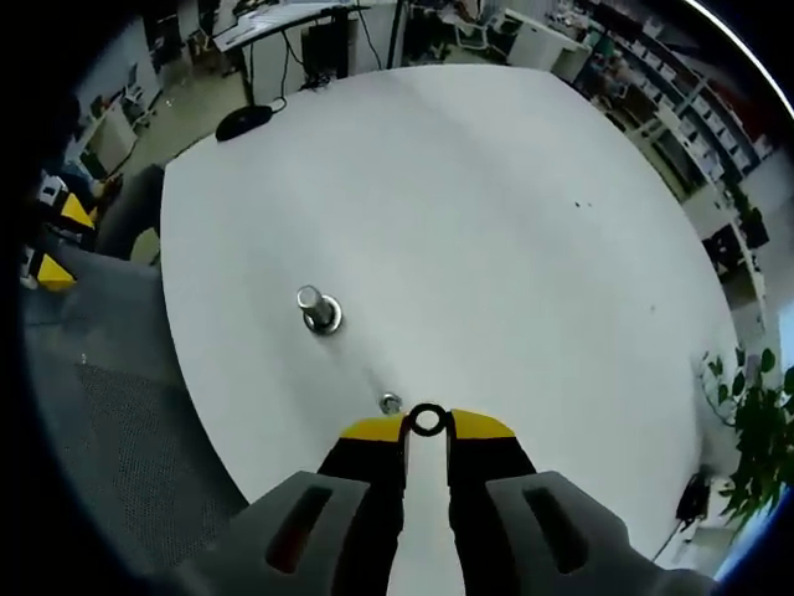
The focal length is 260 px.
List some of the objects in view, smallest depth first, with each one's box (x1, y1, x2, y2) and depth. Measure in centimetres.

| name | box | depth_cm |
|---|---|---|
| metal bolt | [297, 286, 342, 335] | 20.4 |
| metal bolt | [378, 392, 403, 415] | 22.4 |
| white desk | [161, 65, 736, 594] | 29.5 |
| black computer mouse | [216, 106, 273, 142] | 30.1 |

